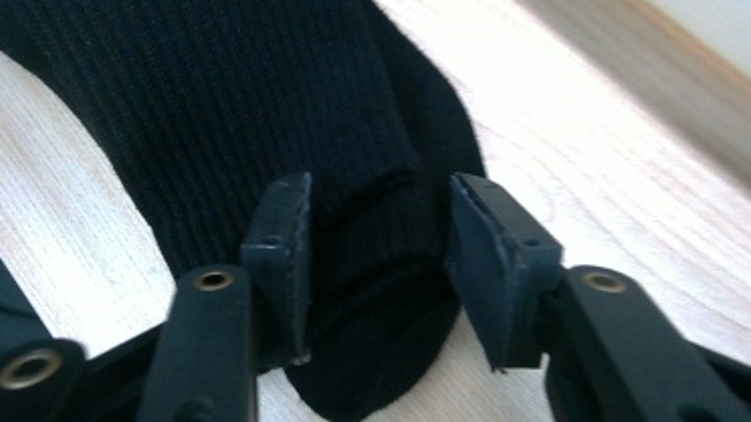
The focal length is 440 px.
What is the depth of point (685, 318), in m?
0.113
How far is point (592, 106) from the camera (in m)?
0.127
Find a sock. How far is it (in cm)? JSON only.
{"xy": [235, 73], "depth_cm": 9.6}
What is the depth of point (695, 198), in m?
0.118
